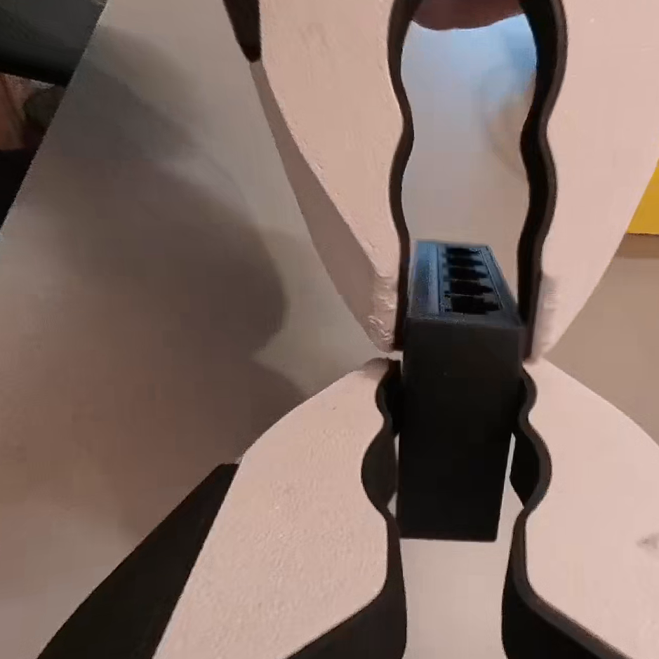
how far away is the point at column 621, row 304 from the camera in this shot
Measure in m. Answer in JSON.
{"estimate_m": 0.295}

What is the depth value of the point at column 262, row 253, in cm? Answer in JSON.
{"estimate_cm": 29.2}

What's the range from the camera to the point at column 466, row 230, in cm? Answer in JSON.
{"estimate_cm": 31.5}

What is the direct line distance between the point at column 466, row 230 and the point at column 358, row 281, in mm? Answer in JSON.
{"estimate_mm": 221}

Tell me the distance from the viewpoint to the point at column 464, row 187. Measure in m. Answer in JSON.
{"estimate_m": 0.335}

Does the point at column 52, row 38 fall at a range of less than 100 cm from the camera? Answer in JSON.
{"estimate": true}

